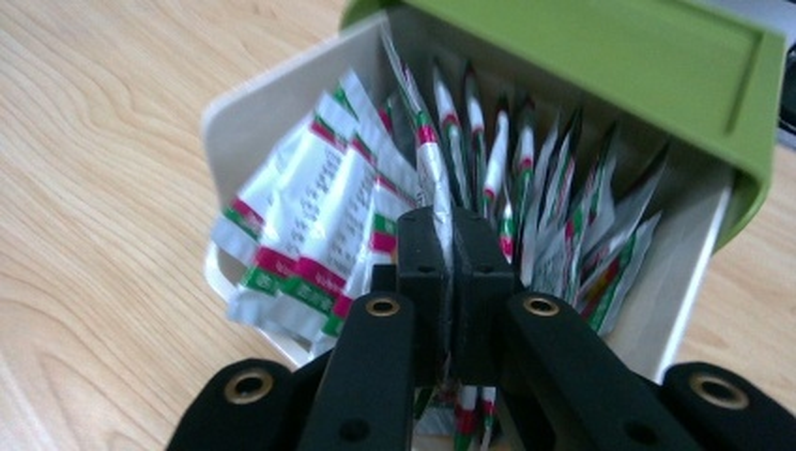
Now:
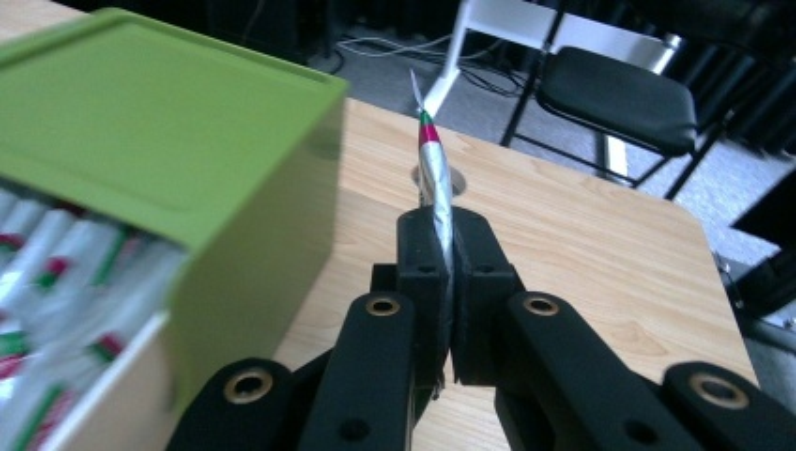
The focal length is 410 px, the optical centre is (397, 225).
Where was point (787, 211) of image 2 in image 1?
out of view
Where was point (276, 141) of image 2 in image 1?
[759, 86]
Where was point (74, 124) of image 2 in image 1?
[558, 34]
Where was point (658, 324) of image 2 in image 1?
out of view
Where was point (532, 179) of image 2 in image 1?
out of view
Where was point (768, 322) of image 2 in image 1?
out of view
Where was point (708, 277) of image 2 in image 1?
out of view
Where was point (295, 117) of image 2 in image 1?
[755, 65]
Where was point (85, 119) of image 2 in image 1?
[563, 30]
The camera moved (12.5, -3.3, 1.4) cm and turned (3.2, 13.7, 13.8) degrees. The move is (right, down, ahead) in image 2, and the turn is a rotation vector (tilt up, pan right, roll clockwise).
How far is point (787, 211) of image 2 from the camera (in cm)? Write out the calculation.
Same point in image 1: out of view, so can't triangulate
Depth by eye ≈ 98.8 cm
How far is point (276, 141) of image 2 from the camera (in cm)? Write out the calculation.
Same point in image 1: (759, 86)
Lens distortion: small
Corrected for the turn = (759, 86) rotated by (-3.2, -13.7, -13.8) degrees = (577, 71)
Disparity in x = 577 - 276 = 301 px
Pixels from centre = 577 - 397 = 180 px
Depth = (focal length * move right - pixels from centre * move ahead) / disparity = (410 * 12.5 - 180 * 1.4) / 301 = (5125 - 252) / 301 = 4873 / 301 = 16.2 cm
